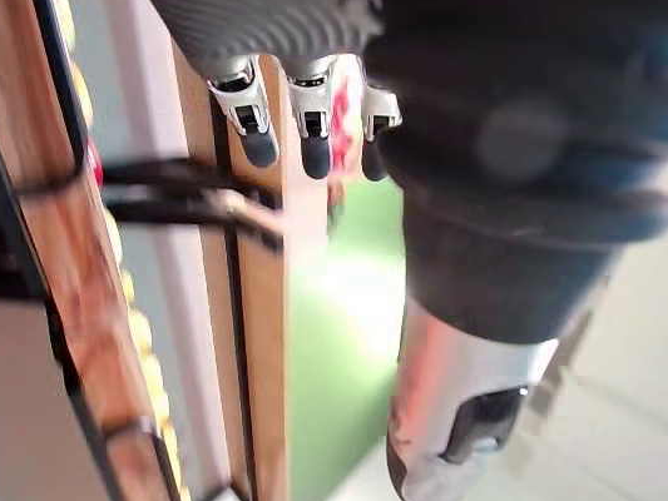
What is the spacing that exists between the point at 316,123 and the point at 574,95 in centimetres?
12.6

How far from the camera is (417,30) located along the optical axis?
0.055 meters

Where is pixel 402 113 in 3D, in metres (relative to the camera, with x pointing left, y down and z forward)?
(-0.012, -0.023, 0.064)

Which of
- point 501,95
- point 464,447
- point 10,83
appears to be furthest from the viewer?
point 10,83

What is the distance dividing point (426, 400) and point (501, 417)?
0.060 feet

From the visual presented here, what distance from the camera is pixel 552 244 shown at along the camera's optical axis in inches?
2.30

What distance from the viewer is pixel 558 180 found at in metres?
0.055

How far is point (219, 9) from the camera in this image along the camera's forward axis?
0.076 m

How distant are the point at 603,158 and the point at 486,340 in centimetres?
3.8

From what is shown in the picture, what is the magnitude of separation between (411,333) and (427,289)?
1.8cm

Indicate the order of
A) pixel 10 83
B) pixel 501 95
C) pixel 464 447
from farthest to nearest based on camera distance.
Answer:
pixel 10 83
pixel 464 447
pixel 501 95

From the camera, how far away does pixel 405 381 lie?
10.1 centimetres

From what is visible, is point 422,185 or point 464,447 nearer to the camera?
point 422,185

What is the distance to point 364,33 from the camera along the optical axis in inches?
2.61

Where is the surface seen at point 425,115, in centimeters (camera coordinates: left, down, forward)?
(-1.5, -2.2, 6.1)

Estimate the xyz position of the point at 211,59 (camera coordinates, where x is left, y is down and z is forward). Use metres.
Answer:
(0.029, -0.045, 0.094)

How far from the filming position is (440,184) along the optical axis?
62mm

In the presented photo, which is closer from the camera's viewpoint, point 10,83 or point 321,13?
point 321,13

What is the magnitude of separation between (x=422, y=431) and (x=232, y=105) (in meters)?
0.124

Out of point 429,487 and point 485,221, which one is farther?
point 429,487

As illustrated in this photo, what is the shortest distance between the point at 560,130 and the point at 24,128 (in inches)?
11.07

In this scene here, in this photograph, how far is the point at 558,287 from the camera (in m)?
0.064

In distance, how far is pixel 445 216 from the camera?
0.064 metres
